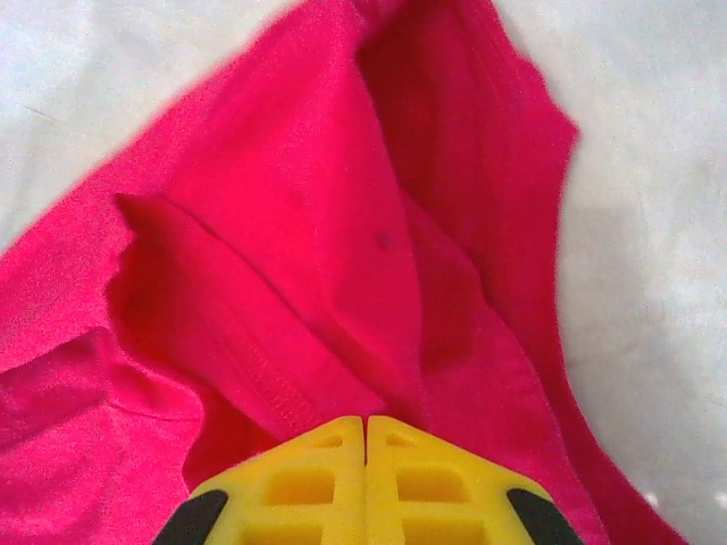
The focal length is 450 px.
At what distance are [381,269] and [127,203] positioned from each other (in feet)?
0.489

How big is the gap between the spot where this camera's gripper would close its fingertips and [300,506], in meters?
0.035

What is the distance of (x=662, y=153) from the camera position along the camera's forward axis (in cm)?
13.8

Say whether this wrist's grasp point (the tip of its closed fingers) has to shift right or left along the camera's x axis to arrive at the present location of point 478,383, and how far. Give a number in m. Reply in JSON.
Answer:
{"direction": "right", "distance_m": 0.042}

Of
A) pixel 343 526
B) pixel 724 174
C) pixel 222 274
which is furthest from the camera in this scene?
pixel 222 274

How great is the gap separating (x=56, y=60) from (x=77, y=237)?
0.405 feet

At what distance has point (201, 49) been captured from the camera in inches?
8.71

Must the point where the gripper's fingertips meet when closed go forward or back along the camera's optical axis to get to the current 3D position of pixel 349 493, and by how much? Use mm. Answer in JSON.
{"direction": "back", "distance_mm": 30}

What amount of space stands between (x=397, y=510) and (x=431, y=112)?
0.477 ft

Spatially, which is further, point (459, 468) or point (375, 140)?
point (375, 140)

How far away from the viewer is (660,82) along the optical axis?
137mm

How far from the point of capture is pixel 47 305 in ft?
0.818

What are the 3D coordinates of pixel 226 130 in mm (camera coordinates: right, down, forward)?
(-61, -66, 205)

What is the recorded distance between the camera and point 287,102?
190mm

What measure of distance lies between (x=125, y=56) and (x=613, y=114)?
0.247 m

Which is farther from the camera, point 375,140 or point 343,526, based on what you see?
point 375,140

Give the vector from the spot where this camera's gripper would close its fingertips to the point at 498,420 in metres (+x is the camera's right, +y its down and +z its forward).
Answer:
(0.048, 0.016, 0.063)

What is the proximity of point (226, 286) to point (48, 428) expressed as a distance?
0.596 ft

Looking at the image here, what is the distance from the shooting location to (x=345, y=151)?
16.4 centimetres

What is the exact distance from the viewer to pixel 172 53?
0.758 ft

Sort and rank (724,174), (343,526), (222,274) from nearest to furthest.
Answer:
(343,526) < (724,174) < (222,274)

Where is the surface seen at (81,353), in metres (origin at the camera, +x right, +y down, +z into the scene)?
(-0.166, 0.048, 0.266)

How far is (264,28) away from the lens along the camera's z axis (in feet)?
0.659

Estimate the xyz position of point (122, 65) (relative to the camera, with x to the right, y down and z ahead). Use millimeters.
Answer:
(-133, -118, 249)

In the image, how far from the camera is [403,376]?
163 mm

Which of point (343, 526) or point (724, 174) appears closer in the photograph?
point (343, 526)

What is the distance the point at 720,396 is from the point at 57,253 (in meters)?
0.305
